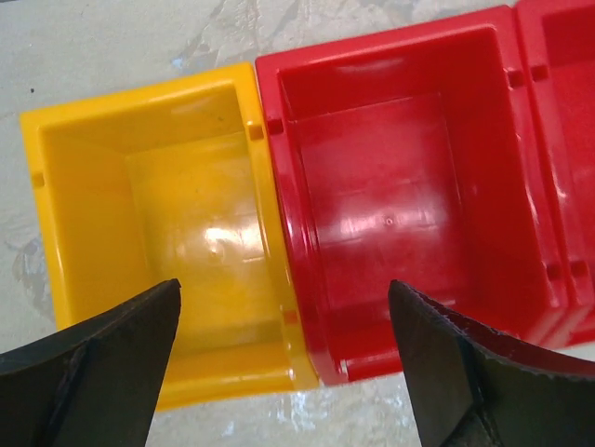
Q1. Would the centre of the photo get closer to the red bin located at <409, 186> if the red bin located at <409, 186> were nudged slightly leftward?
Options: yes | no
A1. yes

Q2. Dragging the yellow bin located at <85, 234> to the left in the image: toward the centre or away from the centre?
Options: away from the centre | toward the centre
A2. away from the centre

